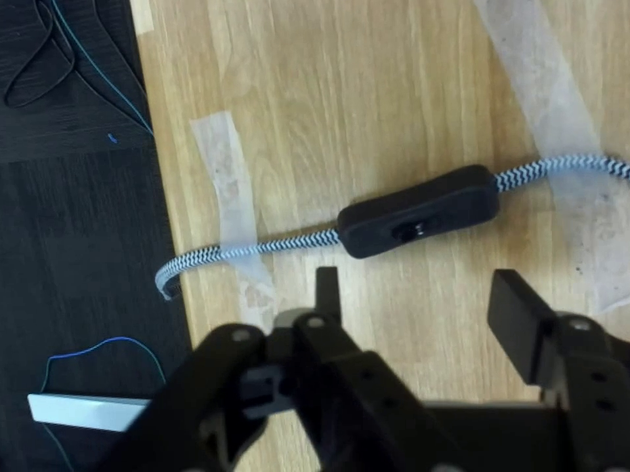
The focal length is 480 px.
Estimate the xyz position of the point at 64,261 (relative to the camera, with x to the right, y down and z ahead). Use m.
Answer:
(-0.594, 0.062, 1.166)

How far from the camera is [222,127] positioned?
200mm

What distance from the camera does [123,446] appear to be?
83mm

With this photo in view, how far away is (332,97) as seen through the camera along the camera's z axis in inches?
7.26

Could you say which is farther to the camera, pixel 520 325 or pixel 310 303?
pixel 310 303

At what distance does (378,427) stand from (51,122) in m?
1.19

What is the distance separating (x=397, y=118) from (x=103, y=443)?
140.0 cm

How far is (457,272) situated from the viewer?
0.19m

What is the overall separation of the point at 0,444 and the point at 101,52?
3.786 ft

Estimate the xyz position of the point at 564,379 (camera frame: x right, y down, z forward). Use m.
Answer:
(0.049, 0.028, 0.094)

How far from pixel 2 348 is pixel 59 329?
0.21 m

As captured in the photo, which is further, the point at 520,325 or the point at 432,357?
the point at 432,357

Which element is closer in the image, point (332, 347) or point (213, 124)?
point (332, 347)

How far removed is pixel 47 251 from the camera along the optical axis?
1174 mm

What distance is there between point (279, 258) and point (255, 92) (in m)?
0.07

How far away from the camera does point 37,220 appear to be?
115.8 centimetres

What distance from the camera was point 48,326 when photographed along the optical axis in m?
1.24

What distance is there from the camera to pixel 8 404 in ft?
4.46

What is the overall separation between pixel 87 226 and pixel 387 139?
108.5cm

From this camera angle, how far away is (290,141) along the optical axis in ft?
0.63

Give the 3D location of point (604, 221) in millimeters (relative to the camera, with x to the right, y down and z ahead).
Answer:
(104, -5, 169)

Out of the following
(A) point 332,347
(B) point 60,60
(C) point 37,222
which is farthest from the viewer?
(C) point 37,222

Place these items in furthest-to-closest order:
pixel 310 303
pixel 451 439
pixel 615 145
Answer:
pixel 310 303 → pixel 615 145 → pixel 451 439
